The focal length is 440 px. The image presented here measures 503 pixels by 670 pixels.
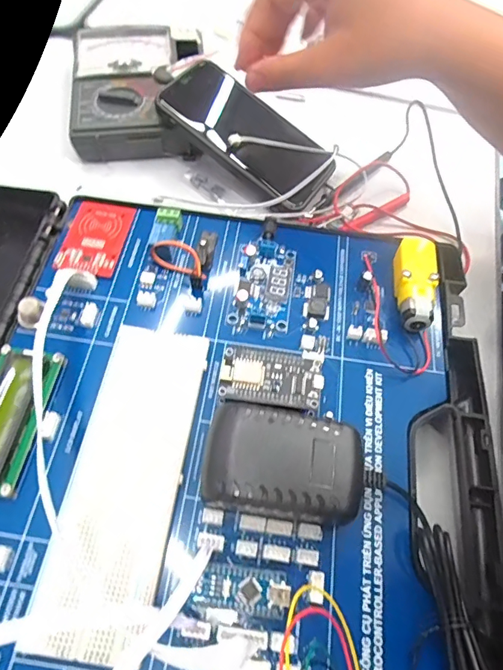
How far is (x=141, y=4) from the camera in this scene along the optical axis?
603 mm

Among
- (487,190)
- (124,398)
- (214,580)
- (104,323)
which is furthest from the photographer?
(487,190)

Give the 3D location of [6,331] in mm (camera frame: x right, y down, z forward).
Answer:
(-149, -2, 271)

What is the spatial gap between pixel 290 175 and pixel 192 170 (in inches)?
3.46

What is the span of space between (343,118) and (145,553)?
396 mm

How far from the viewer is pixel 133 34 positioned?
435mm

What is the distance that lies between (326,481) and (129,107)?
34.6cm

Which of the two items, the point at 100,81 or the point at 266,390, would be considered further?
the point at 100,81

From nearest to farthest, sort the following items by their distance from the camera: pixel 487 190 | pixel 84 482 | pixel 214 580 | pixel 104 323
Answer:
pixel 214 580, pixel 84 482, pixel 104 323, pixel 487 190

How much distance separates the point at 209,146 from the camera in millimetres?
365

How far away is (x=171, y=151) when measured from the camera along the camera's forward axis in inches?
15.76

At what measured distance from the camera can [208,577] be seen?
209 millimetres

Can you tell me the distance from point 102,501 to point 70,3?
647mm

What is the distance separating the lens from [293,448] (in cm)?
21.6

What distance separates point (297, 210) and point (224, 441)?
22.4 cm

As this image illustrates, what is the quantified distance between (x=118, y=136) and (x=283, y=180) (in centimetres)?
14.5

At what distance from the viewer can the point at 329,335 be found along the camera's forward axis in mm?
287

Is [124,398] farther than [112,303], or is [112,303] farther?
[112,303]

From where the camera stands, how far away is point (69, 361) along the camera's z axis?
26.8 centimetres

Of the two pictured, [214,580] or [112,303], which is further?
[112,303]

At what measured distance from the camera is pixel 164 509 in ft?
0.780

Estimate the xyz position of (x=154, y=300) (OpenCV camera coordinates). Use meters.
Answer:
(-0.063, -0.023, 0.290)

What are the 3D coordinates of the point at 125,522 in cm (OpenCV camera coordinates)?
(-6.5, 9.6, 22.8)
